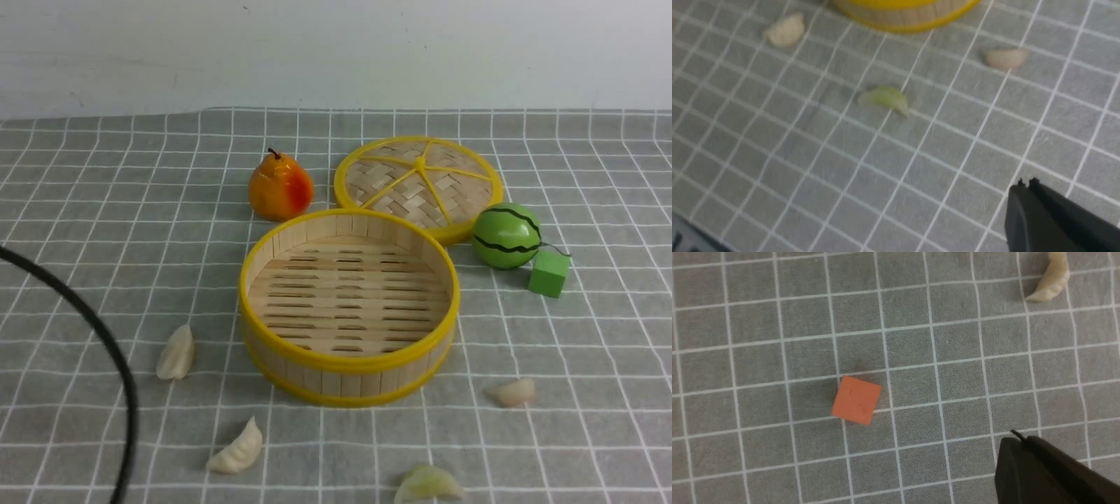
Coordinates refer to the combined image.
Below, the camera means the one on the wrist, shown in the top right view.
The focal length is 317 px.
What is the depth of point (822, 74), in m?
0.38
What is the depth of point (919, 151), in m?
0.34
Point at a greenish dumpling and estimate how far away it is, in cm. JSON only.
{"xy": [885, 100], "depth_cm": 33.8}
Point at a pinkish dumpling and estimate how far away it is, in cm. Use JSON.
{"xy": [1004, 56], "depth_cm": 33.3}
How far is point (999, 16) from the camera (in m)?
0.36
